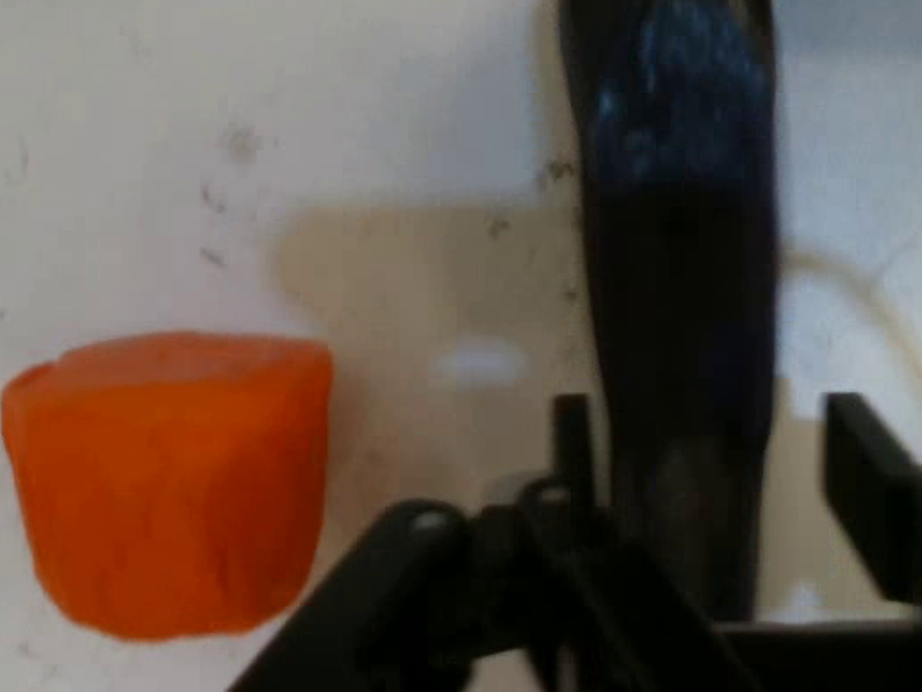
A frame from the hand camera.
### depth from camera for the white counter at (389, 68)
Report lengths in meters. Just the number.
0.239

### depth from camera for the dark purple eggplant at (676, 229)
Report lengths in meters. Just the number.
0.197

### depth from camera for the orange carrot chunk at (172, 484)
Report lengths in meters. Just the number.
0.191

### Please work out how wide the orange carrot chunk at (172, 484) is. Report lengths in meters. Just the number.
0.056

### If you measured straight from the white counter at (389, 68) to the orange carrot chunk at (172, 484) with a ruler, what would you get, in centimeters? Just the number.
10.0

